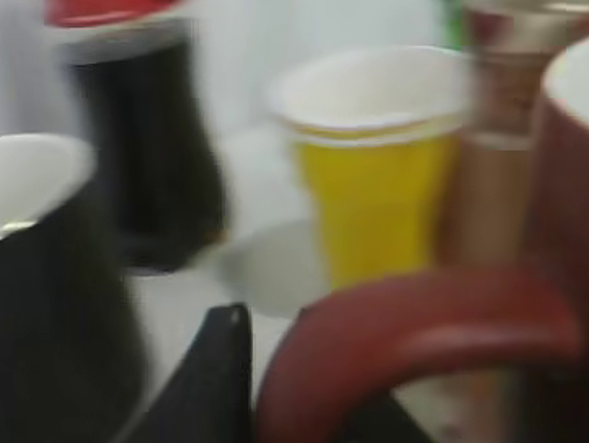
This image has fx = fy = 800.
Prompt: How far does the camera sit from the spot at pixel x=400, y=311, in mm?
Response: Roughly 86 mm.

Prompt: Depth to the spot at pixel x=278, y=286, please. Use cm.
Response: 33 cm or so.

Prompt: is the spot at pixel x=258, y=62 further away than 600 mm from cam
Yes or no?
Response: No.

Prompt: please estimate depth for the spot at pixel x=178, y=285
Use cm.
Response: Roughly 34 cm from the viewpoint.

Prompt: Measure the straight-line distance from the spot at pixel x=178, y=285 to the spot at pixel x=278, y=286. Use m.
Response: Around 0.04 m.

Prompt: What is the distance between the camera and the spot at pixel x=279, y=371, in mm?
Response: Around 90 mm.

